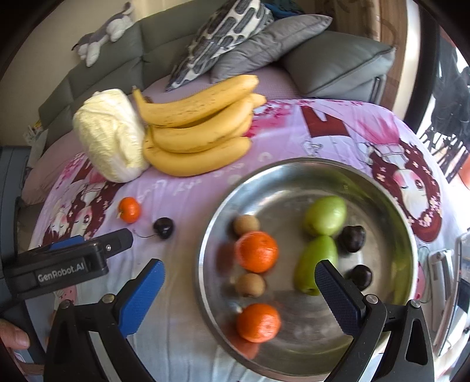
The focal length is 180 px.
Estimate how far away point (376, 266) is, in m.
0.150
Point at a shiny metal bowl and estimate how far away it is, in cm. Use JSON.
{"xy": [310, 342], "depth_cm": 12.9}
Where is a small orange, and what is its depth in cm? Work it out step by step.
Pixel: (257, 252)
Endpoints: (241, 236), (271, 266)
Apparent span = sqrt((271 - 241)^2 + (266 - 236)^2) = 42 px
Physical span ≈ 4.0 cm
Depth = focal length * physical span / apparent span = 180 * 4.0 / 42 = 17.1 cm
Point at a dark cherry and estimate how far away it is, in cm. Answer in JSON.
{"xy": [164, 226], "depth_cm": 20.8}
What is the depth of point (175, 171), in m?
0.258
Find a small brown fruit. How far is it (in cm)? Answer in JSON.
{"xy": [250, 284], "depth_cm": 15.4}
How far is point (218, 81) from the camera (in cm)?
43.7
